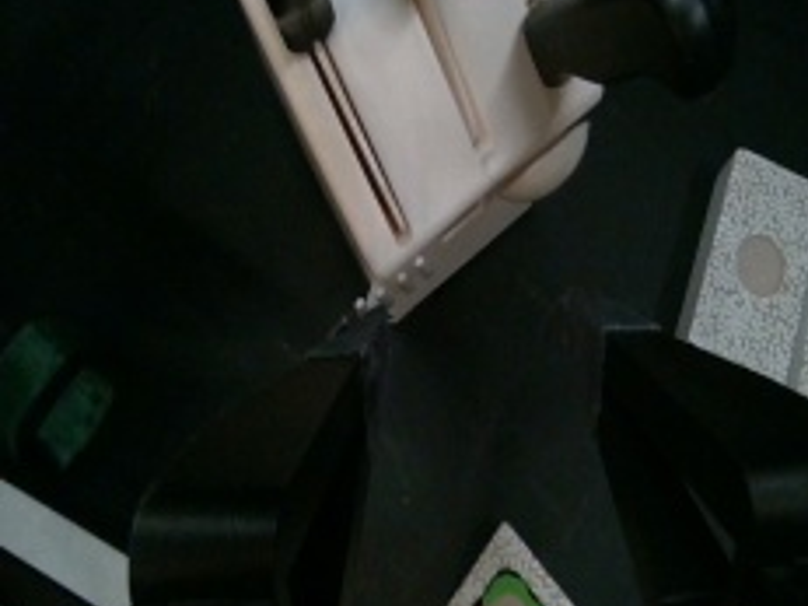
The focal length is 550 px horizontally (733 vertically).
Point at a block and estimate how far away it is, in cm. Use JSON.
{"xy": [750, 274], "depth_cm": 21.0}
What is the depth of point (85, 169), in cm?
26.6
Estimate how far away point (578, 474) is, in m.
0.217
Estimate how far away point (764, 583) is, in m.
0.072
